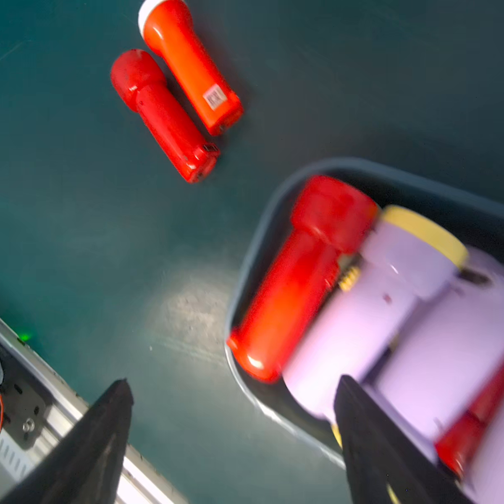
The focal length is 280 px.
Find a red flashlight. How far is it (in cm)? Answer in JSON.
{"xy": [138, 79], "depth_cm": 24.9}
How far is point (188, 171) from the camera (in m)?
0.246
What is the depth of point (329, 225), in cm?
16.5
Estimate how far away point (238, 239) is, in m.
0.261
